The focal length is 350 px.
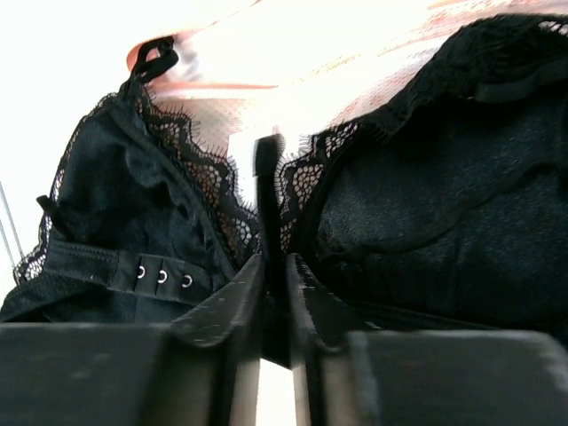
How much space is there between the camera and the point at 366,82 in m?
0.136

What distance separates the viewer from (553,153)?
0.316ft

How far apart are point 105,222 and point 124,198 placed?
2.0 cm

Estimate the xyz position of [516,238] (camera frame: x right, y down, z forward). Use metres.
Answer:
(0.067, 0.006, 0.099)

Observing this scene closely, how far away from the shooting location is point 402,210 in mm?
118

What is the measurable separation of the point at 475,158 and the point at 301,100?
3.18 inches

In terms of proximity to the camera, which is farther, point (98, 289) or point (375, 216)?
point (98, 289)

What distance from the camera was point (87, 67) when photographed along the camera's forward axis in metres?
0.238

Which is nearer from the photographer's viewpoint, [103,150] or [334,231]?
[334,231]

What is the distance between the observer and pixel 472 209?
4.14 inches

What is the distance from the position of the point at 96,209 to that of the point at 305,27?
0.144 metres

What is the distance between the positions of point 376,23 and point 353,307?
4.81 inches

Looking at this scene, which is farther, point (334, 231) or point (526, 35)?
point (334, 231)

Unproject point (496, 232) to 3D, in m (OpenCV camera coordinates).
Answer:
(0.063, 0.005, 0.102)

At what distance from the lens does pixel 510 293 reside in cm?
10.1

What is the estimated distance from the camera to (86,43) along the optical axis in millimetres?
235

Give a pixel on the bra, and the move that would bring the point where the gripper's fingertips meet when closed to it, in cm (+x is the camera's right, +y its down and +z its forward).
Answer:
(426, 196), offset (5.1, -2.7, -3.5)

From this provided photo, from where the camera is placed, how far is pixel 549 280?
9.6cm
